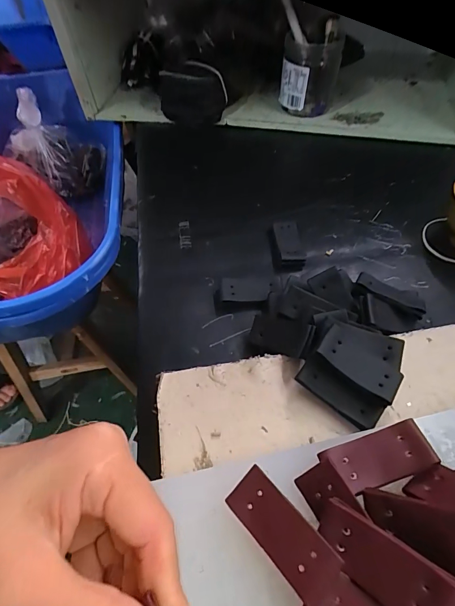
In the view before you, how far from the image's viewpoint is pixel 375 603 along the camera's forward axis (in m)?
0.164

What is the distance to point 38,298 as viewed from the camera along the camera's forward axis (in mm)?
383

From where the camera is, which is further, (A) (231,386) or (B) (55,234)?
(B) (55,234)

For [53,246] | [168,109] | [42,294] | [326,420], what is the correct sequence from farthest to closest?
1. [168,109]
2. [53,246]
3. [42,294]
4. [326,420]

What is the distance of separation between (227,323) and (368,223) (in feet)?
0.721

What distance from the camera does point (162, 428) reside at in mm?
250

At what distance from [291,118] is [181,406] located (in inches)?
19.34

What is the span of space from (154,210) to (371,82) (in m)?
0.482

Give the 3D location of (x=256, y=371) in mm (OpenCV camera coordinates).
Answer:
(22, 54, 275)

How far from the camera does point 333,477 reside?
0.197 m

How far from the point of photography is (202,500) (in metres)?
0.203

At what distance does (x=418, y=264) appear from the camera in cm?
37.5

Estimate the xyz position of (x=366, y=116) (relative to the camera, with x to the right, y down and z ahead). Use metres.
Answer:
(0.216, -0.290, 0.545)

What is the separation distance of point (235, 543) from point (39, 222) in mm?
436

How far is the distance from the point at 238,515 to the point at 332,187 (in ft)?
1.346

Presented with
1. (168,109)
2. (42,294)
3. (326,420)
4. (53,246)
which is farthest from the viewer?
(168,109)

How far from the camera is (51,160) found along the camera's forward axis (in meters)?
0.663

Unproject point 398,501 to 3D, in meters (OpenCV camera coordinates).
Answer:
(0.087, 0.101, 0.180)

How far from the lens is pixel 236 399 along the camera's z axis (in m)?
0.263

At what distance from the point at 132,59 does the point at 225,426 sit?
66.1cm

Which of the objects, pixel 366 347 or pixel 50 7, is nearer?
pixel 366 347

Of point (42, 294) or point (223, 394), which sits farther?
point (42, 294)

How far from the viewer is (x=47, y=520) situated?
123 mm
